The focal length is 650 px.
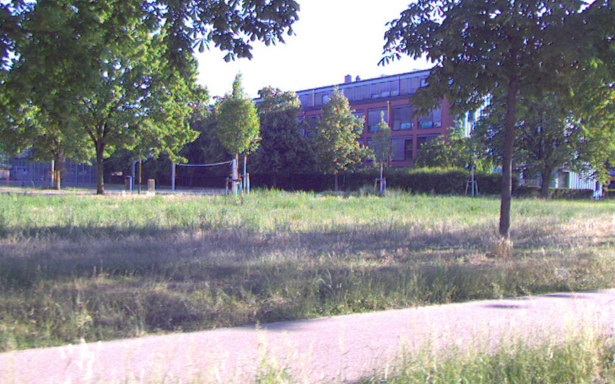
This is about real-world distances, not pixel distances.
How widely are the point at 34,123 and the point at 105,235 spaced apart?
30.4 meters

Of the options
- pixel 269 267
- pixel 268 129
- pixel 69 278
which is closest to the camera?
pixel 69 278

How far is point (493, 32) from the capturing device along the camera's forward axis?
10177 millimetres

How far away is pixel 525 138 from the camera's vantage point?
172ft

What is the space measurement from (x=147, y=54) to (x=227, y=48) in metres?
22.1

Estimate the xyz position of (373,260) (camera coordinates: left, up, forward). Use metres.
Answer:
(-0.87, -0.89, 8.98)

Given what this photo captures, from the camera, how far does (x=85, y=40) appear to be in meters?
10.4

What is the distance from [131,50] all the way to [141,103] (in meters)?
2.65

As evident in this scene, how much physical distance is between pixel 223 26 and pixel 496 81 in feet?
19.5

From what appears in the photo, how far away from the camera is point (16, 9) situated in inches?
376

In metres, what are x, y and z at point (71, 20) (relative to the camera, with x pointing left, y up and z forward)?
(3.71, 2.59, 9.96)

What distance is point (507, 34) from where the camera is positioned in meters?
10.9

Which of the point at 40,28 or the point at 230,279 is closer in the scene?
the point at 230,279

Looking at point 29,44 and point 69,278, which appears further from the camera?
point 29,44

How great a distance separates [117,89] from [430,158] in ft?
120

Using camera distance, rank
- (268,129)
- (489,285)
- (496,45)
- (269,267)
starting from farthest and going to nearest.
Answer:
(268,129) → (496,45) → (489,285) → (269,267)

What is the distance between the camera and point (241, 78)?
98.9 feet

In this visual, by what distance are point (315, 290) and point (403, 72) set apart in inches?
2677

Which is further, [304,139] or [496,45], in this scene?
[304,139]

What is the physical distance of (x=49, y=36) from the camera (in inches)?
395

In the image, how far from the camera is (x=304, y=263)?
841 centimetres

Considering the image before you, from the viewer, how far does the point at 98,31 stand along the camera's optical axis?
9.88 m

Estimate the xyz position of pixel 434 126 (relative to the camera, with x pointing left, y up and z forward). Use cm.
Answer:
(-1274, 645, 6768)
